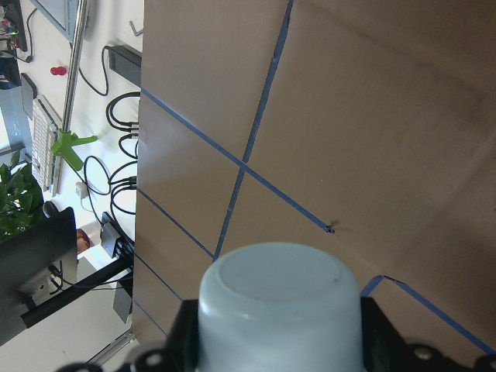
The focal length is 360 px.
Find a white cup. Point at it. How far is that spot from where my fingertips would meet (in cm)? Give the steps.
Where the fingertips would meet: at (276, 315), depth ≈ 16.0 cm
White cup: at (280, 306), depth ≈ 11.9 cm
Ahead = object depth - fingertip depth = 11.9 - 16.0 = -4.1 cm
Right of the fingertips ≈ -0.2 cm
Down from the fingertips ≈ -1.8 cm
Distance = √(ahead² + right² + down²) = √((-4.1)² + (-0.2)² + (-1.8)²) = 4.5 cm
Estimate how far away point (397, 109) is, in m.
0.360
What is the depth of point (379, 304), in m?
0.480
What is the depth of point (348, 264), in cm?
48.5
